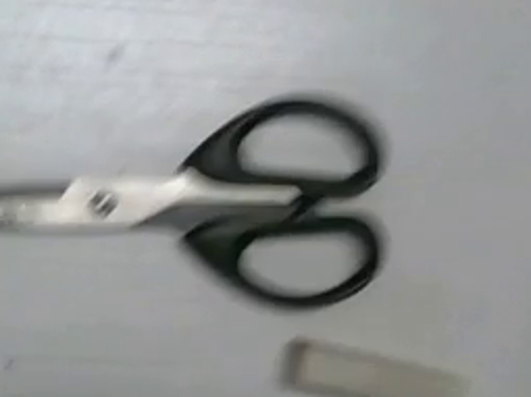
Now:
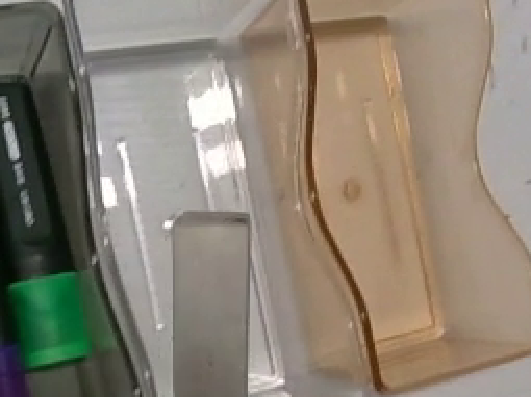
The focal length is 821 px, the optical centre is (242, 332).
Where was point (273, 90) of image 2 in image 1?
out of view
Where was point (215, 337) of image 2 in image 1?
out of view
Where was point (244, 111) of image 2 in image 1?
out of view
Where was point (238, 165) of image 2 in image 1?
out of view
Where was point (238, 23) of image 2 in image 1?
out of view
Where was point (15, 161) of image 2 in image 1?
out of view
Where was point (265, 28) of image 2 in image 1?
out of view
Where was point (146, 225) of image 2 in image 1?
out of view
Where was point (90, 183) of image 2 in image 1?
out of view
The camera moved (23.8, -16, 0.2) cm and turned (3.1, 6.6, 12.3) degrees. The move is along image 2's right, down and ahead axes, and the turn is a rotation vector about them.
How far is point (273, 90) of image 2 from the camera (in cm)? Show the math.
Match in image 1: out of view, so can't triangulate
Depth ≈ 35.1 cm
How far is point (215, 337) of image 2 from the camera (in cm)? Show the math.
Match in image 1: out of view, so can't triangulate
Depth ≈ 13.4 cm
